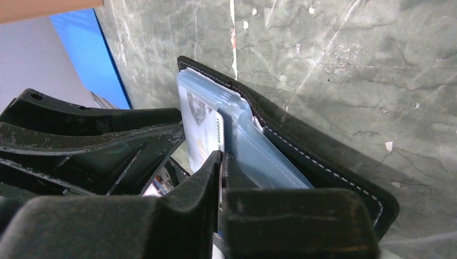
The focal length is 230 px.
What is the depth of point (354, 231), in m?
0.030
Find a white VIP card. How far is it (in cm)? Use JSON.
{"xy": [202, 120], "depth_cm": 16.0}
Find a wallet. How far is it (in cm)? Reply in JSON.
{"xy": [327, 175], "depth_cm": 10.5}
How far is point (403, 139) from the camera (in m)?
0.083
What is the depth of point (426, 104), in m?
0.073
